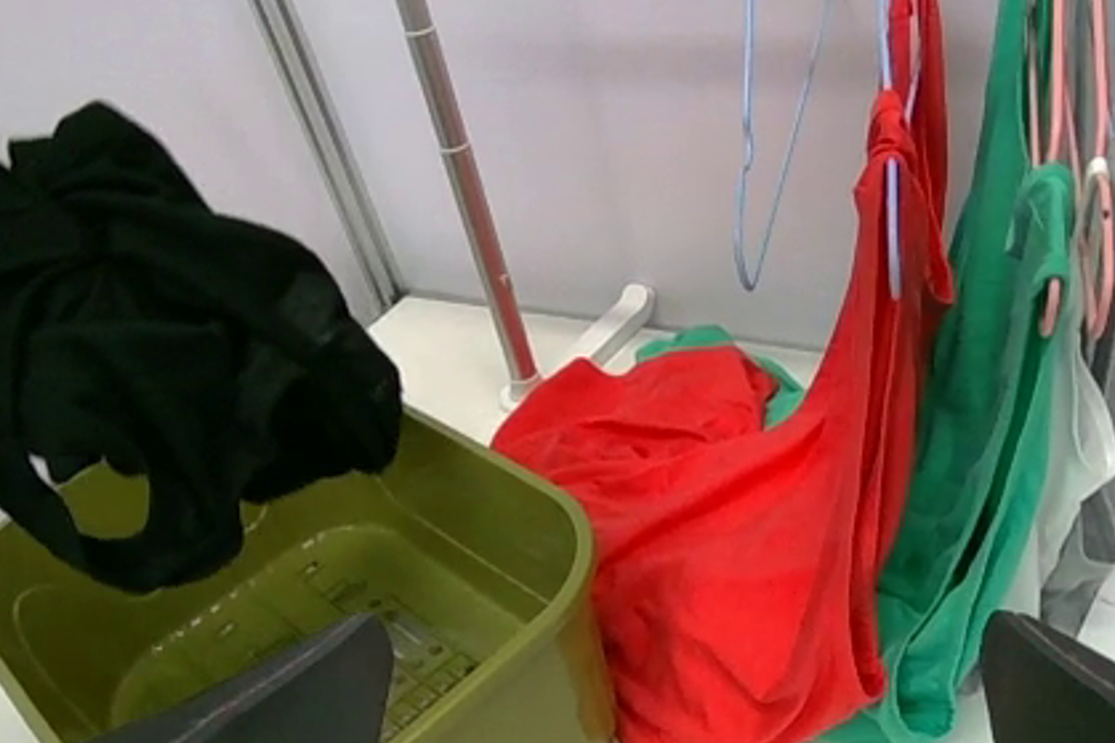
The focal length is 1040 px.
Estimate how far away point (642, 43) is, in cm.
85.4
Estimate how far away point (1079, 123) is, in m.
0.546
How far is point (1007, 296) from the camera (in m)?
0.646
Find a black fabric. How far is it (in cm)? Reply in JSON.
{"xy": [192, 358], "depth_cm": 47.3}
